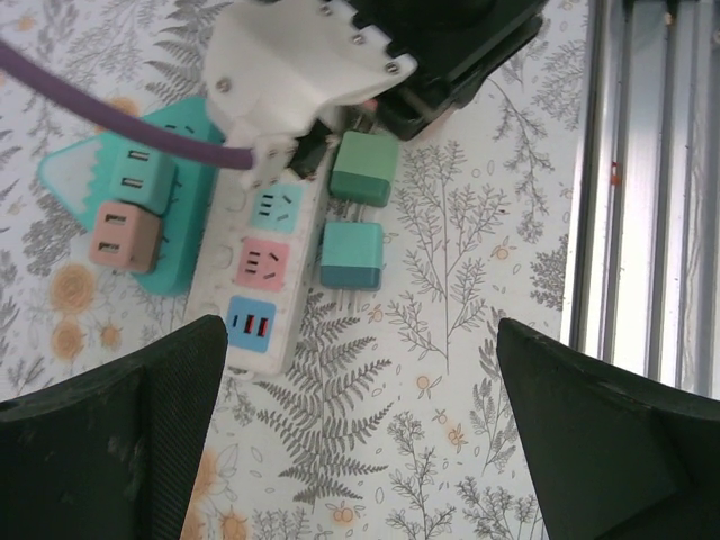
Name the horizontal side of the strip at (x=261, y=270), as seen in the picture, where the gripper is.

right

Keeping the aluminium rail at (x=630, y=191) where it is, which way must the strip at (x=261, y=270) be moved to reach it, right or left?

right

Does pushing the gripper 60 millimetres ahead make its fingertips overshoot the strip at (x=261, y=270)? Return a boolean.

False

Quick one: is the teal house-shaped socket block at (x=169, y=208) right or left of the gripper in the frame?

left

